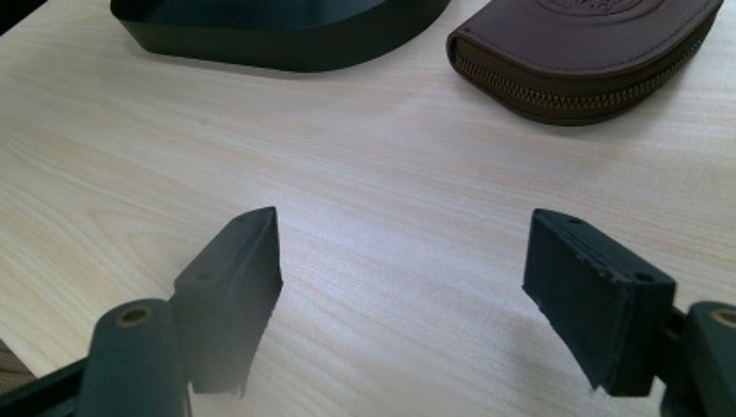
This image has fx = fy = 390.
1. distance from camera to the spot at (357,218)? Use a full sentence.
The spot at (357,218) appears at a camera distance of 0.171 meters.
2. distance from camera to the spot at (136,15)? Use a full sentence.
The spot at (136,15) appears at a camera distance of 0.343 meters.
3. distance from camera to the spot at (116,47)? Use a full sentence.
The spot at (116,47) appears at a camera distance of 0.336 meters.
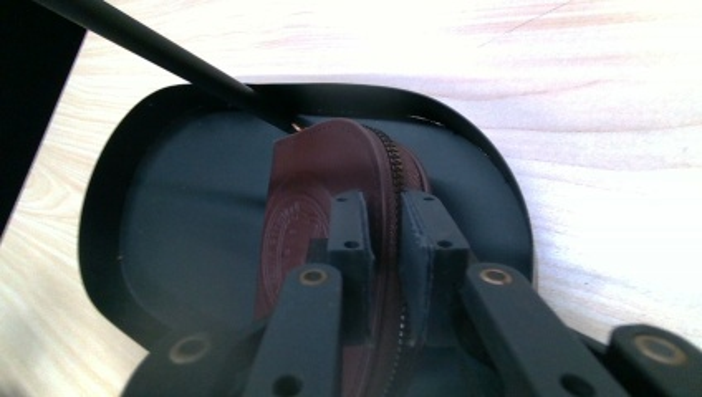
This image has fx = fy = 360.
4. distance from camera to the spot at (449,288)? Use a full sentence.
The spot at (449,288) appears at a camera distance of 0.077 meters.
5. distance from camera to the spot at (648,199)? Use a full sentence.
The spot at (648,199) appears at a camera distance of 0.125 meters.
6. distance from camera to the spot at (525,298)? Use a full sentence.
The spot at (525,298) appears at a camera distance of 0.064 meters.
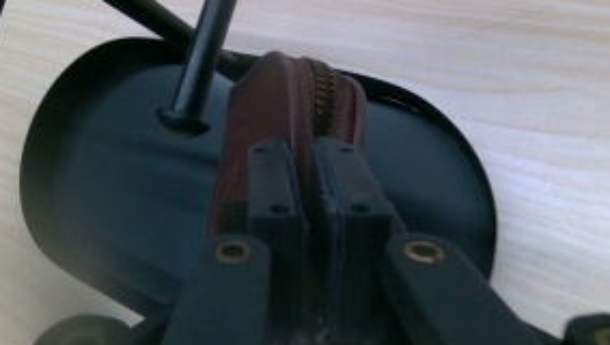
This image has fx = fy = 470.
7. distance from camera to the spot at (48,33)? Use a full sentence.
The spot at (48,33) appears at a camera distance of 0.362 meters.
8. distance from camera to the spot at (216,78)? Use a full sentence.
The spot at (216,78) appears at a camera distance of 0.292 meters.
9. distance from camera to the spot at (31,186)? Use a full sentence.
The spot at (31,186) appears at a camera distance of 0.303 meters.
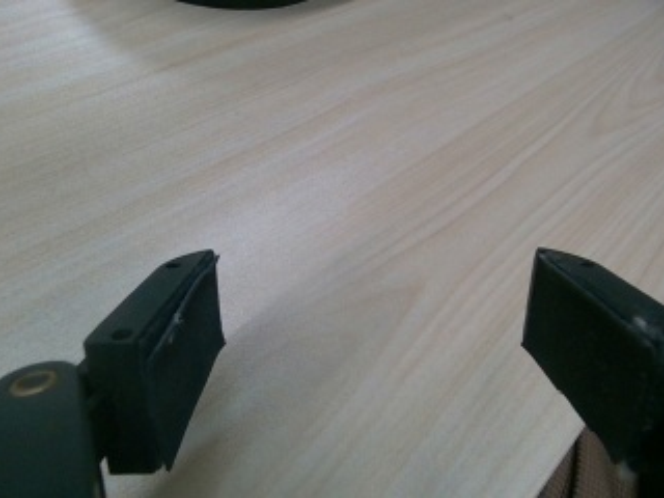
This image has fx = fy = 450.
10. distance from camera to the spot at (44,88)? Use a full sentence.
The spot at (44,88) appears at a camera distance of 0.150 meters.
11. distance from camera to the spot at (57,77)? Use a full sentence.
The spot at (57,77) appears at a camera distance of 0.153 meters.
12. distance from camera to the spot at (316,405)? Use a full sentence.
The spot at (316,405) appears at a camera distance of 0.129 meters.
